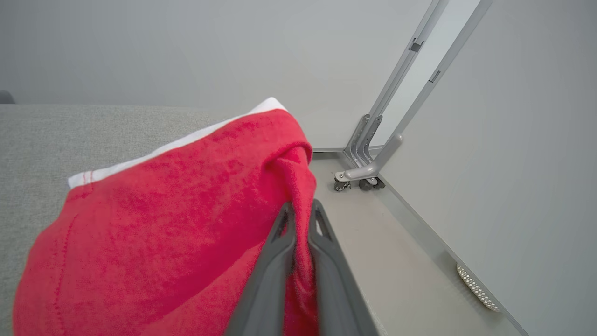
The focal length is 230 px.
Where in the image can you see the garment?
[163,210]

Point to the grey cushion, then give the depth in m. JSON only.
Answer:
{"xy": [70, 130], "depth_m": 0.208}

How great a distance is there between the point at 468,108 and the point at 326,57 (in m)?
0.353

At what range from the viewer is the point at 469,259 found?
0.545m

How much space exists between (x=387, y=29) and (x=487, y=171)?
0.432 metres

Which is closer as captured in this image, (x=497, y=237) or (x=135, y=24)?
(x=135, y=24)

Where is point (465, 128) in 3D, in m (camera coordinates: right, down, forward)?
(0.358, -0.127, 0.486)

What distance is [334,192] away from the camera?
2.458 feet

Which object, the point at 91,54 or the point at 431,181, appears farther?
the point at 431,181

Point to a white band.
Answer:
[156,153]

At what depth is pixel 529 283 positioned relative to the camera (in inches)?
17.75

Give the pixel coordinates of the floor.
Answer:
(396, 261)

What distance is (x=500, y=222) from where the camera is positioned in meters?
0.465

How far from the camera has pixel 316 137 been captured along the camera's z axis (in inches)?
31.70

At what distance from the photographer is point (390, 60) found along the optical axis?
671 millimetres

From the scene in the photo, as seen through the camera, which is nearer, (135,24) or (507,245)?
(135,24)

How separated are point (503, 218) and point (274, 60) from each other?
2.014 feet

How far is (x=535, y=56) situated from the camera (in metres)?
0.384

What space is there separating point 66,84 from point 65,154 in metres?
0.412

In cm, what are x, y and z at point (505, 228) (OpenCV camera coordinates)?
(42.6, 8.6, 46.1)

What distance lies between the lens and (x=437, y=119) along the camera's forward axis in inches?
20.95
